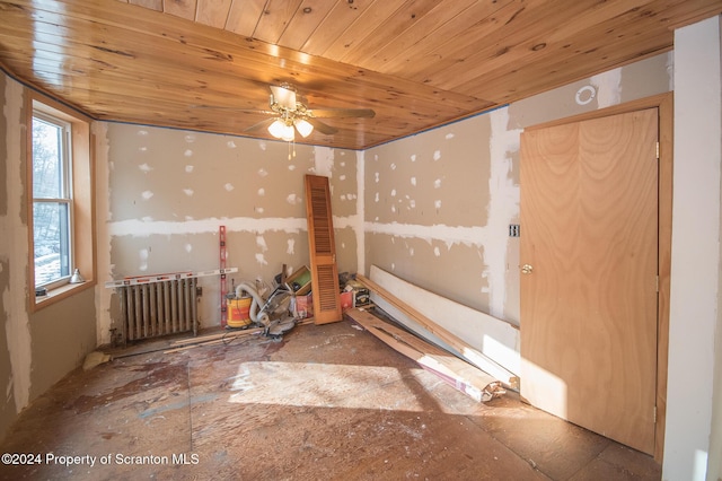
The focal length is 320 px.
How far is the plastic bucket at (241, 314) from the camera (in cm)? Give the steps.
Edge pixels: (240, 297), (240, 328)
Actual span ≈ 37.4 cm
Apparent span = 328 - 297 = 31 px
Depth = focal length · actual span / apparent span = 320 · 37.4 / 31 = 386.1 cm
